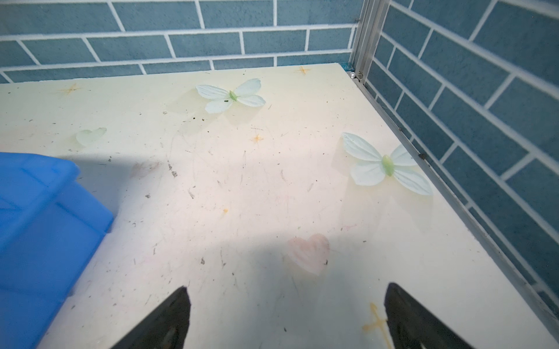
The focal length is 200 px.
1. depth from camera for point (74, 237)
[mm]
143
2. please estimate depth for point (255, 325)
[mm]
136
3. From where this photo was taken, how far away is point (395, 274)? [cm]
16.0
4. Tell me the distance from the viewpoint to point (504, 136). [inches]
8.0
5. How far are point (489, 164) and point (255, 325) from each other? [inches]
11.4
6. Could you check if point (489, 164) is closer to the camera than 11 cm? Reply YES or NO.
NO
